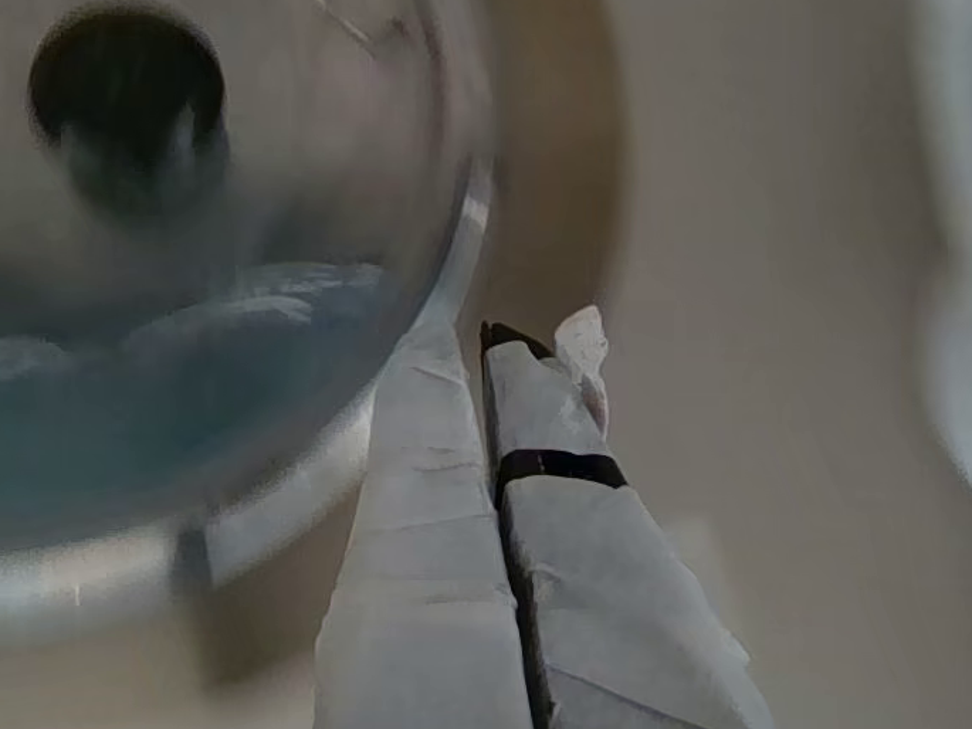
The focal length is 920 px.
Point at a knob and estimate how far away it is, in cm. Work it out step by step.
Pixel: (126, 92)
Endpoints: (122, 3), (132, 226)
Size in the image = √((132 - 122)² + (226 - 3)²) = 223 px
Real size ≈ 5.8 cm
Depth = focal length × real size / size in the image = 920 × 5.8 / 223 = 23.9 cm
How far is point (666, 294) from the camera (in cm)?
24.6
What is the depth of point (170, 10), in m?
0.237
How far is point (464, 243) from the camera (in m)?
0.237
